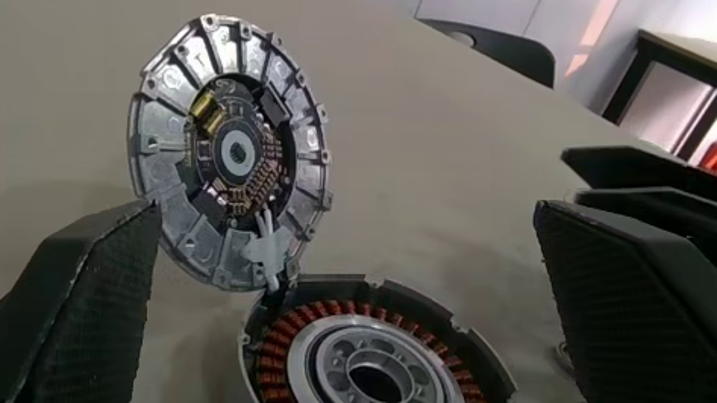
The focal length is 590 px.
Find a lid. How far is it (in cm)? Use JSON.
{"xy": [226, 138], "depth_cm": 20.1}
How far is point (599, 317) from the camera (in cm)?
8.3
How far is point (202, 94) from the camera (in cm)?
19.3
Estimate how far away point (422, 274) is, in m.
0.289
